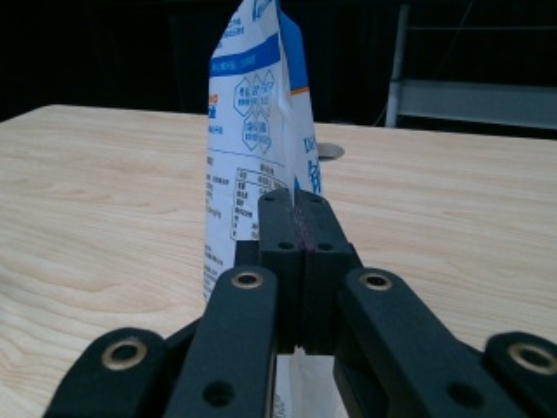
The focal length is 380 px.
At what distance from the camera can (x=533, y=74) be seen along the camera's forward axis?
1.320 metres

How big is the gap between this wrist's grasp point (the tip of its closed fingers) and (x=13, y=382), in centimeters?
19.2

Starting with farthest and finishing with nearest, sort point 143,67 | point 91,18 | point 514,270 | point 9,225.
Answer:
point 143,67
point 91,18
point 9,225
point 514,270

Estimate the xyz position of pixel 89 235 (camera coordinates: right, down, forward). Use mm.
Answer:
(-160, 23, 312)

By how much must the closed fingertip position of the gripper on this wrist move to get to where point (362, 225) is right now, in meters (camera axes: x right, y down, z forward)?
(0.063, 0.006, 0.188)

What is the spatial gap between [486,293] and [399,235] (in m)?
0.071

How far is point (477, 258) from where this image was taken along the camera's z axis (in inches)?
10.31

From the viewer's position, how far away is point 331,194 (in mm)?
344

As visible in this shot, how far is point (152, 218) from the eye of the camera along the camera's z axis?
0.328 meters

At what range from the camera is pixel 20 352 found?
8.44 inches

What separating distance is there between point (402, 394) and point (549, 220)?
304 millimetres

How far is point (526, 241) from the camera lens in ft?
0.898

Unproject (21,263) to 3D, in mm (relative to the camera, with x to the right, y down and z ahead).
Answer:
(-202, 43, 286)

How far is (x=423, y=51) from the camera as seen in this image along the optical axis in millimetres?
1445

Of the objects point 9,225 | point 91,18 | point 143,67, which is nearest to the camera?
point 9,225

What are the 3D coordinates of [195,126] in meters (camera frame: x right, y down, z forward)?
(-0.114, -0.114, 0.517)

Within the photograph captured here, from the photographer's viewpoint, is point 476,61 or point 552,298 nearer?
point 552,298

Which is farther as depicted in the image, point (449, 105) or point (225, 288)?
point (449, 105)

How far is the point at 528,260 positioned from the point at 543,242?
0.087 feet

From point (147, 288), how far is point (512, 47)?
4.929 feet

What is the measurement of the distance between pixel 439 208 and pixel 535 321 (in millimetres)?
117

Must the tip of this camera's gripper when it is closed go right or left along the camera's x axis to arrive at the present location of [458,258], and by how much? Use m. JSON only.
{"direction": "right", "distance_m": 0.119}

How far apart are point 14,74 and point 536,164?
4.462 feet

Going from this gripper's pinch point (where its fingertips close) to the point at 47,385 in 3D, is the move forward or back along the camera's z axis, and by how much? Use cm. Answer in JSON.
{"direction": "forward", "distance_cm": 8.3}

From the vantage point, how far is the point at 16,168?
0.444 metres

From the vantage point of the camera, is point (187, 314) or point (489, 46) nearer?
point (187, 314)

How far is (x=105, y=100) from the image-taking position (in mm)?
1397
